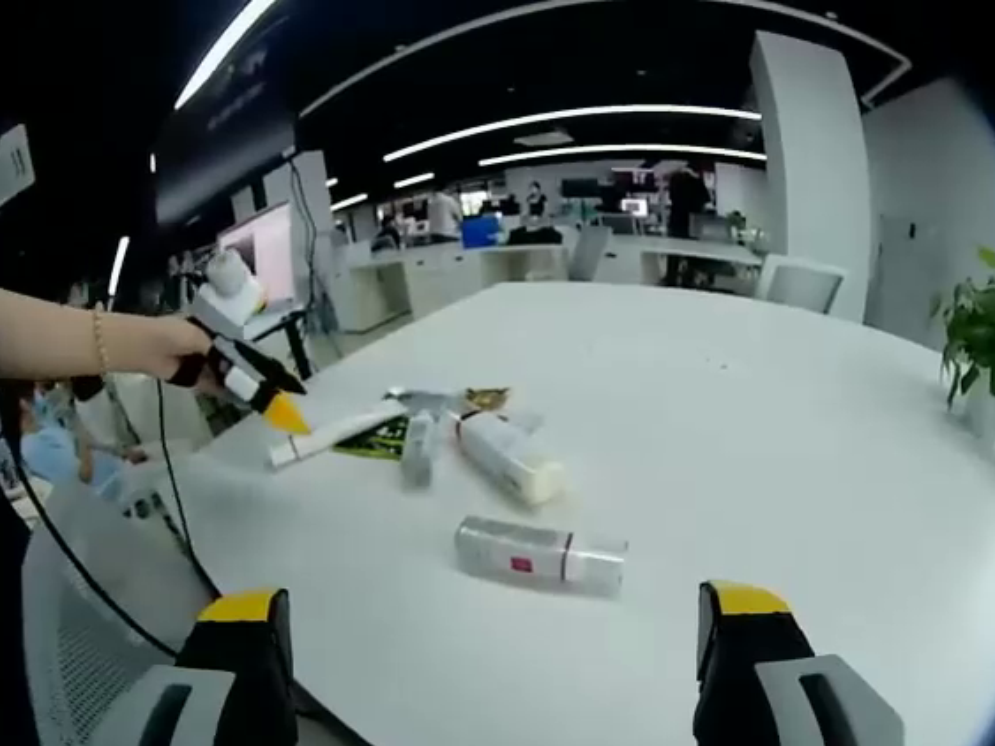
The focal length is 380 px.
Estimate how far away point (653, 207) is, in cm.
387.6
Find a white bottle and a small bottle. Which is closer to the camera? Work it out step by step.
White bottle: pixel (495, 446), depth: about 33.9 cm
Small bottle: pixel (501, 548), depth: about 25.3 cm
Compare the depths: 25.3 < 33.9
Closer: small bottle
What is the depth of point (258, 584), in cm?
26.4
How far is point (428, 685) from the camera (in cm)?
18.9
